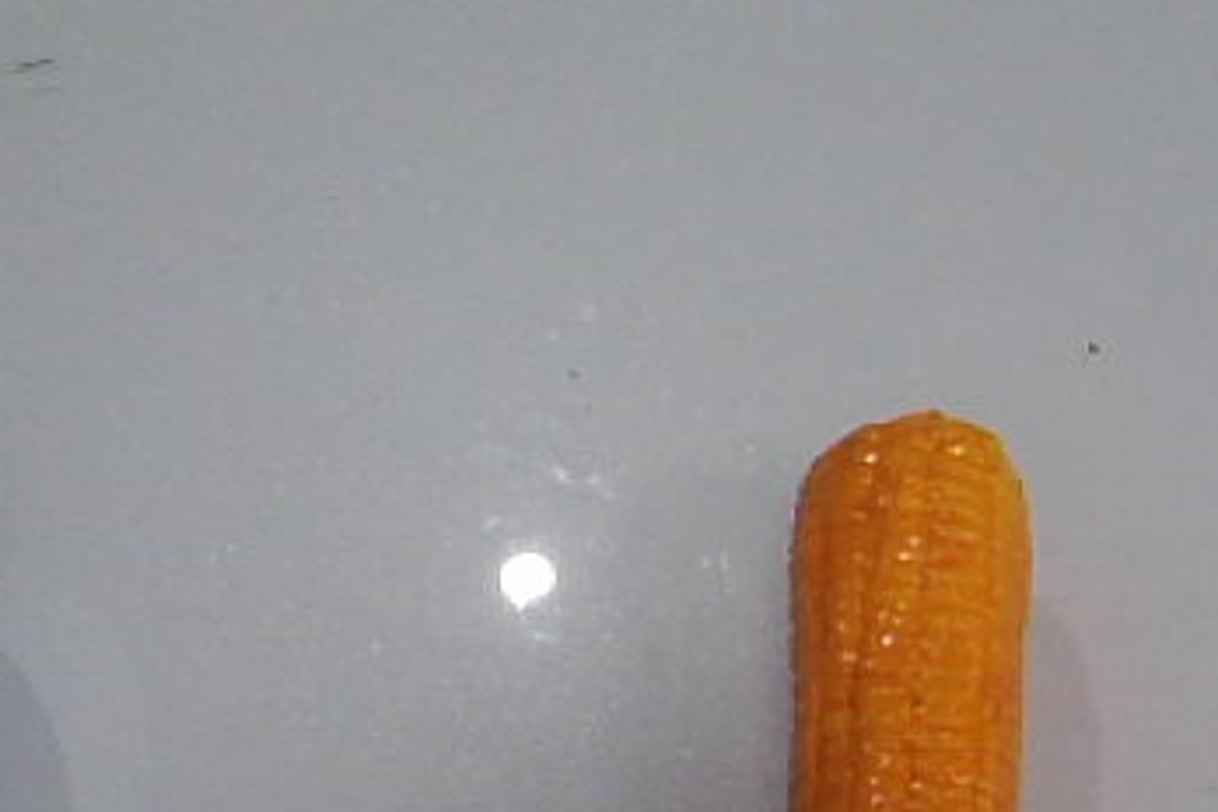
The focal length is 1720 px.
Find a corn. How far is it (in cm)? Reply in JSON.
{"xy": [911, 547], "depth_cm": 28.6}
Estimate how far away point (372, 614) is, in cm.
35.0
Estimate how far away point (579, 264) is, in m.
0.39
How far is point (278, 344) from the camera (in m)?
0.39
